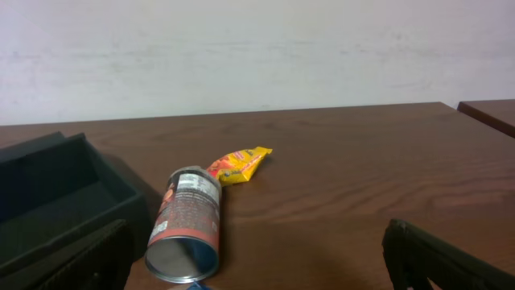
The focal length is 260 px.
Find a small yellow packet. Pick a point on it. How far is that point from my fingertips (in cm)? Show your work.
Where the fingertips would meet: pixel (254, 239), depth ≈ 9.5 cm
Small yellow packet: pixel (233, 168), depth ≈ 37.5 cm
Forward = object depth − fingertip depth = 37.5 − 9.5 = 28.0 cm
Right of the fingertips ≈ -3.0 cm
Down from the fingertips ≈ 0.1 cm
Total distance = √(forward² + right² + down²) = √(28.0² + (-3.0)² + 0.1²) = 28.2 cm
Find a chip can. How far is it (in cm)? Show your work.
Position in the image: (181, 256)
Edges: (155, 223), (219, 225)
Apparent span = √((219 − 155)² + (225 − 223)²) = 64 px
True span ≈ 6.0 cm
Distance = focal length × true span ÷ apparent span = 260 × 6.0 ÷ 64 = 24.4 cm
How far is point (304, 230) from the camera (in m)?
0.309
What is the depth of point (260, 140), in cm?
49.6
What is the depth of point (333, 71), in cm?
57.7
